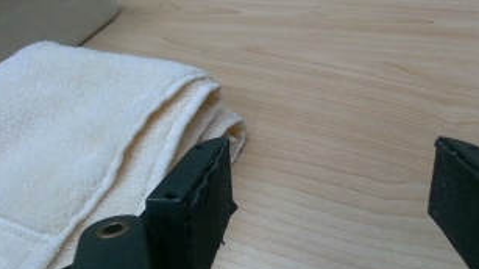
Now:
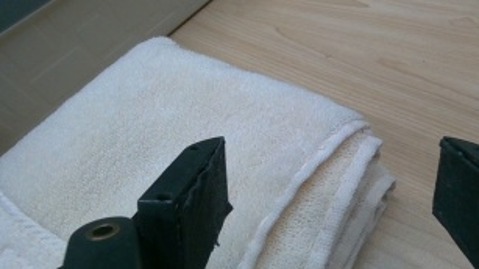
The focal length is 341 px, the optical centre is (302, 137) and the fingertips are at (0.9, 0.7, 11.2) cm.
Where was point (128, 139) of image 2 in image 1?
[11, 113]
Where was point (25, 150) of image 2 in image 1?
out of view
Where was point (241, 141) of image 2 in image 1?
[108, 99]
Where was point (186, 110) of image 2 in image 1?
[64, 86]
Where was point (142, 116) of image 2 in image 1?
[25, 95]
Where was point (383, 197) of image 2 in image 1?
[230, 132]
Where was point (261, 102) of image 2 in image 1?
[125, 71]
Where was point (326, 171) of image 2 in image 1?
[172, 106]
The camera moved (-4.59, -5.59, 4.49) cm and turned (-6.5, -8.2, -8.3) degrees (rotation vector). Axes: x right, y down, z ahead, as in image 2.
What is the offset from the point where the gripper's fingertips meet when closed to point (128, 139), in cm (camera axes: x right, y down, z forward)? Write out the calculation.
Match in image 1: (11, 113)
Lens distortion: small
With the camera's turn undone = (11, 113) rotated by (6.5, 8.2, 8.3) degrees = (90, 43)
Disparity in y = 43 - 139 = -96 px
Pixels from centre = 43 - 137 = -94 px
Depth = (focal length * move down - pixels from centre * move ahead) / disparity = (341 * (-5.59) - (-94) * 4.49) / (-96) = (-1906.19 - (-422.06)) / (-96) = -1484.13 / (-96) = 15.5 cm
Right of the camera = (x - centre x) * depth / focal length = (128 - 302) * 15.5 / 341 = -7.9 cm
Down from the camera = (y - centre y) * depth / focal length = (139 - 137) * 15.5 / 341 = 0.1 cm
From the fingertips = (right, down, depth) - fingertips = (-7.9, 0.1, 15.5) - (0.9, 0.7, 11.2) = (-8.8, -0.6, 4.3) cm
If I closed now, would that point be between the fingertips? no
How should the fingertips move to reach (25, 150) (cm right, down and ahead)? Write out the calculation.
Match in image 1: out of view, so can't triangulate
Estimated depth ≈ 15.7 cm
Right of the camera = (x - centre x) * depth / focal length = (25 - 302) * 15.7 / 341 = -12.8 cm
Down from the camera = (y - centre y) * depth / focal length = (150 - 137) * 15.7 / 341 = 0.6 cm
From the fingertips = (right, down, depth) - fingertips = (-12.8, 0.6, 15.7) - (0.9, 0.7, 11.2) = (-13.7, -0.1, 4.5) cm
If I closed now, would that point be between the fingertips? no
